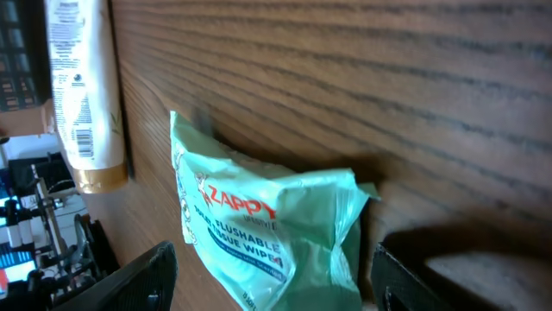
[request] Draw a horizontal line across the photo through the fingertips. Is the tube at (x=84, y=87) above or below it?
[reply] above
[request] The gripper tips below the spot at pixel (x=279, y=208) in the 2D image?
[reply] yes
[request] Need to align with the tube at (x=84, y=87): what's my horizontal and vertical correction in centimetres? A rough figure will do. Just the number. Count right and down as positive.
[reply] [-17, -2]
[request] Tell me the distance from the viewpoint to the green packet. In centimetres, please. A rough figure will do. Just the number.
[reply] 10
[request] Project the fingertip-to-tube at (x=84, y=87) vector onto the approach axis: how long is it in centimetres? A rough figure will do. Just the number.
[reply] 18
